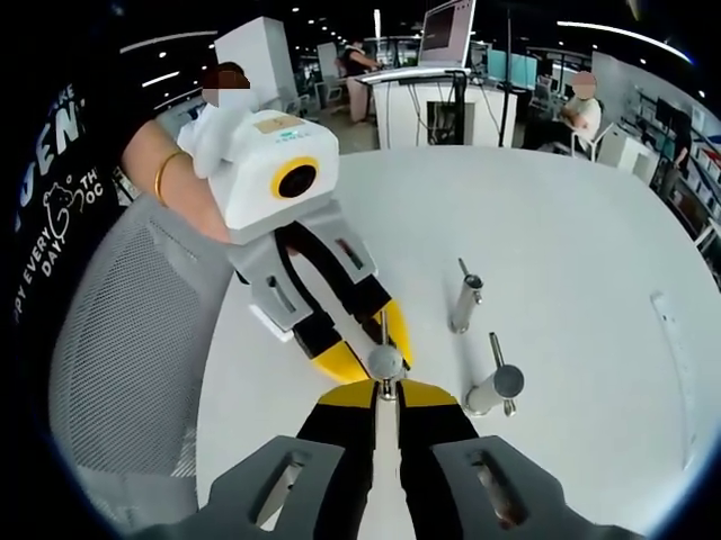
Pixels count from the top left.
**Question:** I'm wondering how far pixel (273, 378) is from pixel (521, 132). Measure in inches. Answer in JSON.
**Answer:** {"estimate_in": 121.2}

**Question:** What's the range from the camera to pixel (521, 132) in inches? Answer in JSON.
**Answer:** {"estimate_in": 79.2}

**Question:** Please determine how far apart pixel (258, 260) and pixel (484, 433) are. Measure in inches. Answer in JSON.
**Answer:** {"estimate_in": 7.8}

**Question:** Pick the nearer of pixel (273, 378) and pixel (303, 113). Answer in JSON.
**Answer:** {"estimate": "pixel (273, 378)"}

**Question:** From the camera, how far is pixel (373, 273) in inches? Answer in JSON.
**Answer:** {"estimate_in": 6.3}

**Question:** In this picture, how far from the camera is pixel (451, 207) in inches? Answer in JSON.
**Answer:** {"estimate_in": 11.9}

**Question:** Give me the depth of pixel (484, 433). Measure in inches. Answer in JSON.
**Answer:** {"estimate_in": 5.3}

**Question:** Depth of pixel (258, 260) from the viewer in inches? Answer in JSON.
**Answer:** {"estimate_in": 5.2}

